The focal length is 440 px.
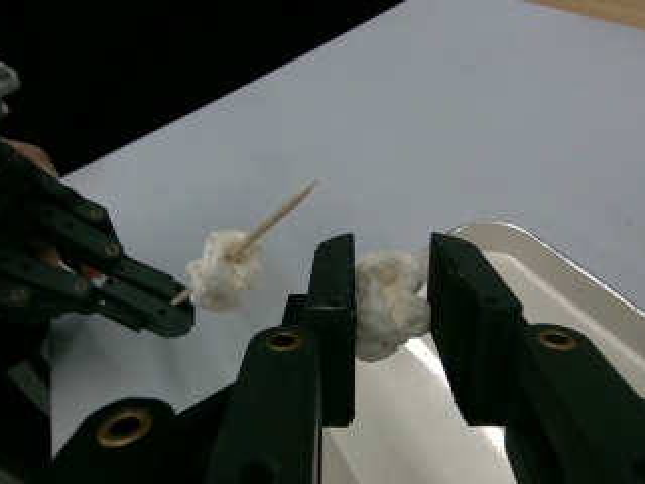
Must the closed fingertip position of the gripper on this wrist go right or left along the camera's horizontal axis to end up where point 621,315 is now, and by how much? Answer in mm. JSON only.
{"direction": "right", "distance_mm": 114}

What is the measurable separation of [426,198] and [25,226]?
0.22m

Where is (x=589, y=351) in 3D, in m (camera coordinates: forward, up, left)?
(0.062, -0.016, -0.040)

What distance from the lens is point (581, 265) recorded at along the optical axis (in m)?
0.22

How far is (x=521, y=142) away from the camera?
0.965ft

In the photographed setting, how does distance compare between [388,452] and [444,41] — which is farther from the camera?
[444,41]

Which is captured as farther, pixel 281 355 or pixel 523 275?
pixel 523 275

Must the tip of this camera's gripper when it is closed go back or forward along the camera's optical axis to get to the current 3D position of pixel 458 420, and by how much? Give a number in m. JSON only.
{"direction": "forward", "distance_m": 0.075}

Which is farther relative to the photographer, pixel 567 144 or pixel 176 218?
pixel 176 218

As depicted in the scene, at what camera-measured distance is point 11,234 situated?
19.5 cm

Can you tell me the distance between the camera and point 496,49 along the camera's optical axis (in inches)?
15.19

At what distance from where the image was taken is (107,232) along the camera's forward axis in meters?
0.21

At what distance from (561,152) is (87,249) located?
277mm

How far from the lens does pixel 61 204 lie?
20.5 cm

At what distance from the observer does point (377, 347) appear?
9.1 centimetres

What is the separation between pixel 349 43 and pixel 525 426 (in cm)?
49.0

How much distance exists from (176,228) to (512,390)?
0.31 meters

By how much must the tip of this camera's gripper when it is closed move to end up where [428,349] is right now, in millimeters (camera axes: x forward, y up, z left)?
(102, -47, -36)

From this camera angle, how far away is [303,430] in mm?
52

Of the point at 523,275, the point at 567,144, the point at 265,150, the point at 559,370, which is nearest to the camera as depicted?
the point at 559,370

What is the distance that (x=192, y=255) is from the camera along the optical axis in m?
0.32

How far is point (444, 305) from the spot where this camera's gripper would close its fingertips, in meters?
0.03

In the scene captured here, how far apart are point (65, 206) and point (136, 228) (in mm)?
161

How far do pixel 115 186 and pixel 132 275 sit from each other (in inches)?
9.84

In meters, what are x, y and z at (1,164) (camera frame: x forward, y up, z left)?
(0.192, 0.033, 0.134)

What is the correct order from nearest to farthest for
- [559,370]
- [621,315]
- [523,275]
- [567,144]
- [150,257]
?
1. [559,370]
2. [621,315]
3. [523,275]
4. [567,144]
5. [150,257]

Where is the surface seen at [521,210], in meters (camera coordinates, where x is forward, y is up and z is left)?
(0.254, 0.019, -0.119)
